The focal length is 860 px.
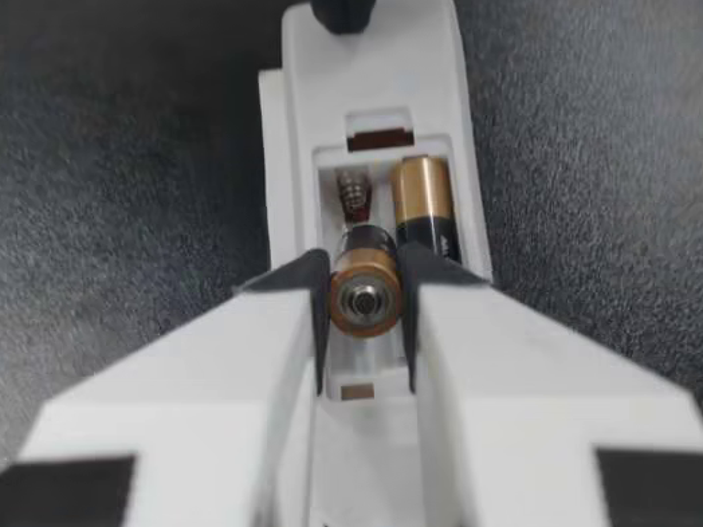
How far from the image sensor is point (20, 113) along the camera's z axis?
238mm

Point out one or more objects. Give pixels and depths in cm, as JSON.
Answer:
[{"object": "battery", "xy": [366, 293], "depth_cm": 12.5}]

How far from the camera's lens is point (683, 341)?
200 millimetres

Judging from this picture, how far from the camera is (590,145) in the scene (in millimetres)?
222

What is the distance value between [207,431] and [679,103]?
0.640 ft

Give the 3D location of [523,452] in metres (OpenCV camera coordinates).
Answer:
(0.013, 0.014, 0.063)

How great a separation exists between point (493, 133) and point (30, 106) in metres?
0.13

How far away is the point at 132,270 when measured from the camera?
0.22 meters

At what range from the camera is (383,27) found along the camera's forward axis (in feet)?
0.69

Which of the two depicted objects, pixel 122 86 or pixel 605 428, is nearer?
pixel 605 428

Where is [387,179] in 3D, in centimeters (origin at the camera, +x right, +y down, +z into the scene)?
(0.8, -2.0, 20.2)

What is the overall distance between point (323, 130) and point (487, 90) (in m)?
0.06

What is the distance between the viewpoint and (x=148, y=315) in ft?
0.69

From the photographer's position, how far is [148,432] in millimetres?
66

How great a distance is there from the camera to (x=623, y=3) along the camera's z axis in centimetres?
23.9

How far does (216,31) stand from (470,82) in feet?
0.24

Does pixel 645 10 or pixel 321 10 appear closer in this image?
pixel 321 10

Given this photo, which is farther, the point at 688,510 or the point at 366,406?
the point at 366,406
